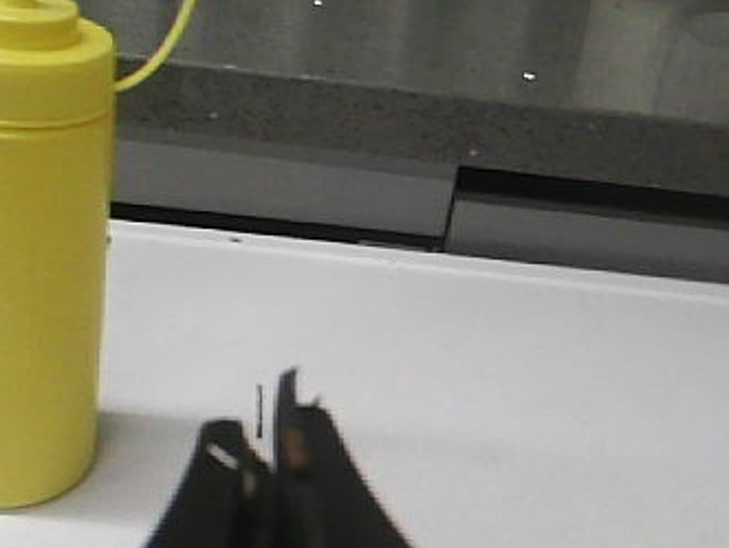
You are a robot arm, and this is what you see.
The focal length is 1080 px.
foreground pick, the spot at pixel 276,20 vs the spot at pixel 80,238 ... The spot at pixel 80,238
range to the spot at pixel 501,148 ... 57.5 centimetres
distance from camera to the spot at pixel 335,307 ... 53.9 centimetres
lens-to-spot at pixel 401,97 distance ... 55.7 centimetres
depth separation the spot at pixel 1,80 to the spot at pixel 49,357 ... 5.1 centimetres
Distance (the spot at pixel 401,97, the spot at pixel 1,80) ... 29.1 centimetres
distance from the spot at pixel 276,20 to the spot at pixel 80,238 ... 33.9 centimetres
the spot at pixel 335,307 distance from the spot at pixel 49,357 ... 21.2 centimetres
